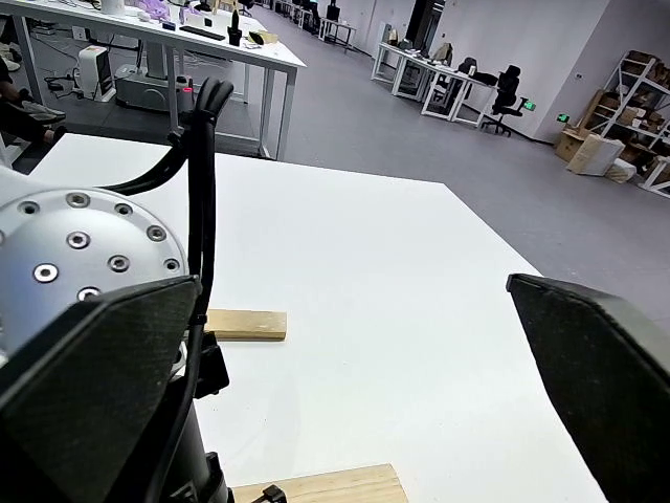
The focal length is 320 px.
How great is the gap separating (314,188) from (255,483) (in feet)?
1.503

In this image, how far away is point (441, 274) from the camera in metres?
0.448

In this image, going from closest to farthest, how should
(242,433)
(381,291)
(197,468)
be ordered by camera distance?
(197,468) < (242,433) < (381,291)

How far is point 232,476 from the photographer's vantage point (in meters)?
0.203

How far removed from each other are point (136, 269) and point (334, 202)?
1.487ft

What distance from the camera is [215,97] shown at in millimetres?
118

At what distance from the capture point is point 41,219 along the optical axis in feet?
0.308

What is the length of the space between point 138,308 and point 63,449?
2.8 cm

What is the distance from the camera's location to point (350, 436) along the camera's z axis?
241 millimetres

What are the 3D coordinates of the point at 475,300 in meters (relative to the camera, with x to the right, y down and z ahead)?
(0.167, 0.045, 0.418)

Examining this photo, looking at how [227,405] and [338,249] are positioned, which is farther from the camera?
[338,249]

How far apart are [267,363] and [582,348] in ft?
0.809

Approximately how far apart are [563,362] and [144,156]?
23.48 inches

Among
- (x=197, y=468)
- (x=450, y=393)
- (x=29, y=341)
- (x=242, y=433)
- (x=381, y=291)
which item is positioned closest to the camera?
(x=29, y=341)

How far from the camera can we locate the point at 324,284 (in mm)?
370

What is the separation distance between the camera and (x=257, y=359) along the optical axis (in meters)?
0.273

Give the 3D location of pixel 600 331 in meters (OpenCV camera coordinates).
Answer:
(0.049, 0.013, 0.062)

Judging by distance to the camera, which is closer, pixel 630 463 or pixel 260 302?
pixel 630 463

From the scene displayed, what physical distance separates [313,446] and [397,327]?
0.153 meters

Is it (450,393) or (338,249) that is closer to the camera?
(450,393)

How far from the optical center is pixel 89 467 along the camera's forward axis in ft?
0.169

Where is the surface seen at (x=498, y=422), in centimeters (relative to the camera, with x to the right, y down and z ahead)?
(13.2, 13.9, 28.2)

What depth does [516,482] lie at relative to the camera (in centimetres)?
24.4
